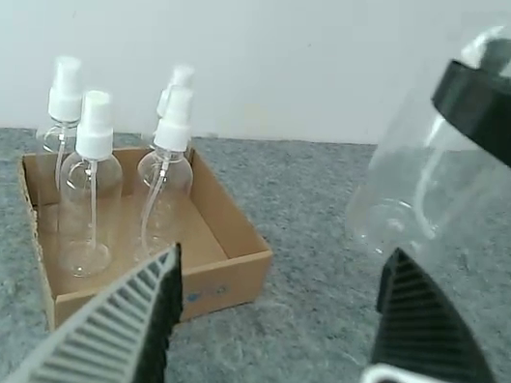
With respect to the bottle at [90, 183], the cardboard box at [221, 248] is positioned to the right in the frame.
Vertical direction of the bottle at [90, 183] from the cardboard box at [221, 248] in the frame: up
